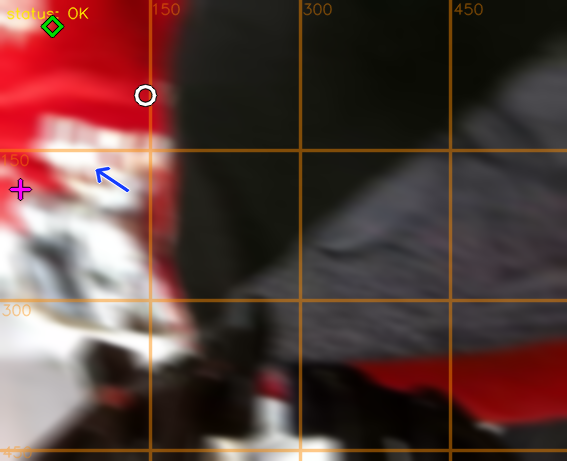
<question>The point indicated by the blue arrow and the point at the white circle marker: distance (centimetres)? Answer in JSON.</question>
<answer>{"answer_cm": 24.5}</answer>
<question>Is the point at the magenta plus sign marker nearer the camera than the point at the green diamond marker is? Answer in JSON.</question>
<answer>{"answer": false}</answer>
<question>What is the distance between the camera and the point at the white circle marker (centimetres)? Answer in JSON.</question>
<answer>{"answer_cm": 48.4}</answer>
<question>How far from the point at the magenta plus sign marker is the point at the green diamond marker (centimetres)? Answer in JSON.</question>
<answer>{"answer_cm": 48.4}</answer>
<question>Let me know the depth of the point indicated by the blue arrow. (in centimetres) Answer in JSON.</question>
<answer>{"answer_cm": 62.0}</answer>
